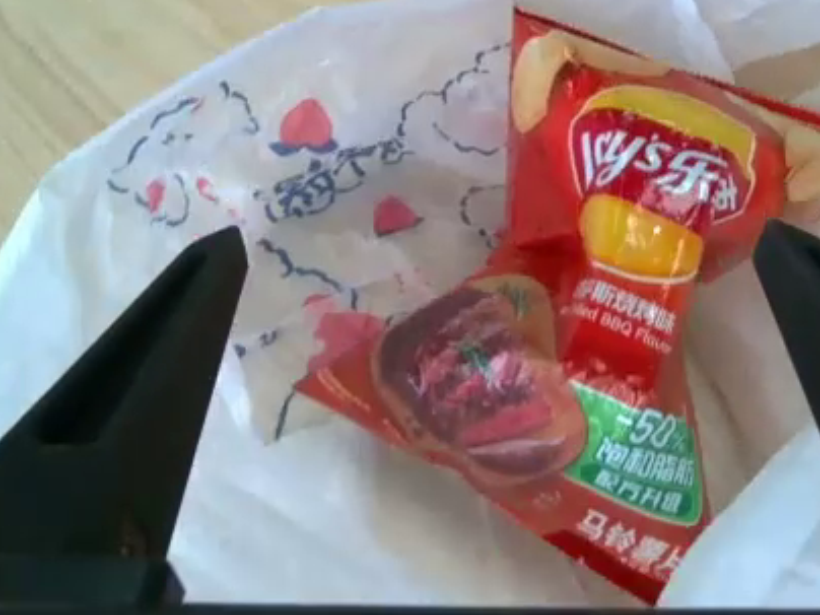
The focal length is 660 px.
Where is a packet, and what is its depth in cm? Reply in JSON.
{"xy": [520, 382], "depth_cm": 20.6}
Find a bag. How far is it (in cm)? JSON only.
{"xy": [321, 143], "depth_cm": 28.7}
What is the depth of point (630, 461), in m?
0.196
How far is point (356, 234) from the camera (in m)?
0.331
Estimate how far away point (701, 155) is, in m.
0.214
